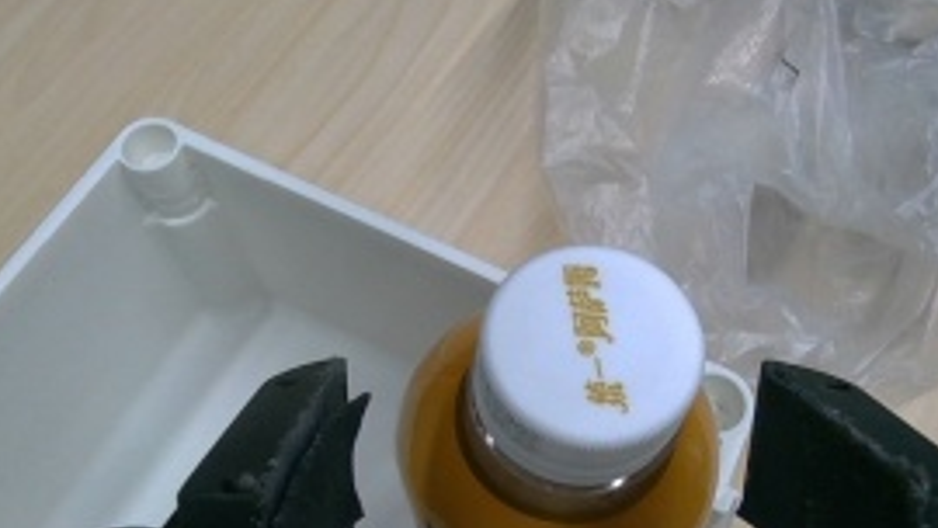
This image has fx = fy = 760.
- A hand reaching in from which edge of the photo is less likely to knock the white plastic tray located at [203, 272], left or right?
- right
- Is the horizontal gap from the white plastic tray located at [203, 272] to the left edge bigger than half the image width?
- no
